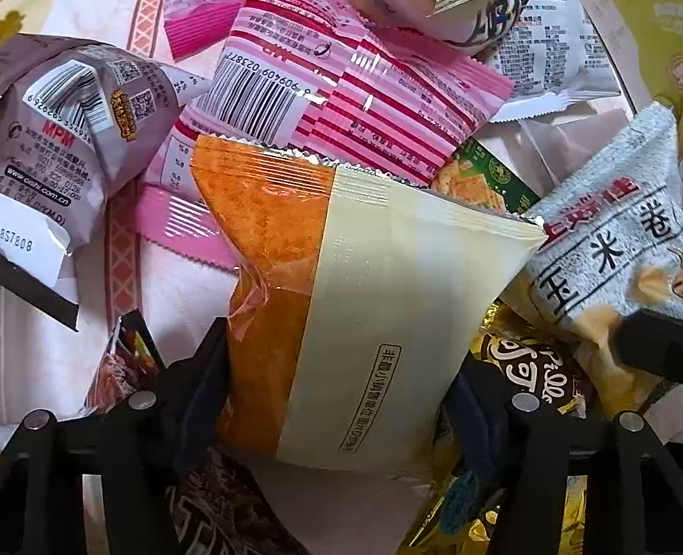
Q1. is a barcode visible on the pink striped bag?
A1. Yes, there's a barcode printed on it.

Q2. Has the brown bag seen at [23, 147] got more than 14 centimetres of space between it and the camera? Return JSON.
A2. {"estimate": false}

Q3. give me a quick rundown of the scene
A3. A jumble of sealed snack packets in mixed colours is piled on a pale patterned surface. An orange and cream packet sits in the middle on top, with black gripper fingers on either side. Other packets around it are pink, purple-grey, pale grey-blue, gold and dark brown.

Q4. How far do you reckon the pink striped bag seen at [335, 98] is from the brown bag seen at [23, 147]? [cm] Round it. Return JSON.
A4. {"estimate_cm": 10}

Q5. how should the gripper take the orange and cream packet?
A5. Close gently on its sides so the puffed packet doesn't burst or crush what's inside.

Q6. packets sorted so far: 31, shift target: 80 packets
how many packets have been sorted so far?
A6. 31 packets

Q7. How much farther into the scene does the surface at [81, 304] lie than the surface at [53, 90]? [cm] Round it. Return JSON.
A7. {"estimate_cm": 6}

